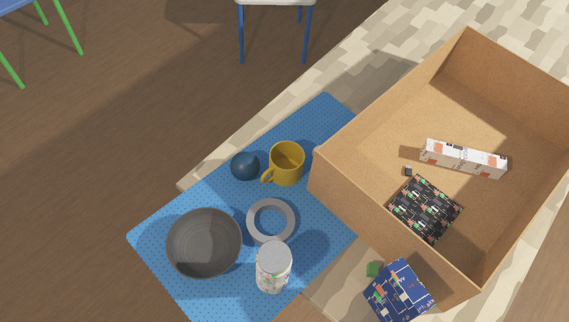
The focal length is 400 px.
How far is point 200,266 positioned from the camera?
86.5cm

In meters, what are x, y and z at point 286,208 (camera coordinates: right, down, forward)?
(0.004, 0.110, 0.927)

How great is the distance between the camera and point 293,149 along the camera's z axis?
0.987 meters

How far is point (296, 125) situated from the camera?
108.5 cm

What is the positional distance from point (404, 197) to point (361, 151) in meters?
0.161

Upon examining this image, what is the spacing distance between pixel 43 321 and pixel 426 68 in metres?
1.739

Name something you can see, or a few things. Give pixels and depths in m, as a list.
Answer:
- mug (284, 159): 1.021 m
- book (424, 209): 0.960 m
- box (463, 159): 0.997 m

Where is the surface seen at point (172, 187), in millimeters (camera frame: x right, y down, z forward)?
(-558, 132, 2021)

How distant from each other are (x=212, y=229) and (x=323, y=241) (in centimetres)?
25.1

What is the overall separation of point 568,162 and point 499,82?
0.994 feet

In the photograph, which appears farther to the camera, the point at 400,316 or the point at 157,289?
the point at 157,289

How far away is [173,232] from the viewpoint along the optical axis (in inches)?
34.22

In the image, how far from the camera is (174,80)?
2396mm

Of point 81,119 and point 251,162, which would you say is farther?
point 81,119

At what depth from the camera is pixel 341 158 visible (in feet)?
3.374

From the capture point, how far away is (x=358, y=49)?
1.259 m

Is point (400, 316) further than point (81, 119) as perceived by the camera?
No

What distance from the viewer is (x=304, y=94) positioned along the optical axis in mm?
1148
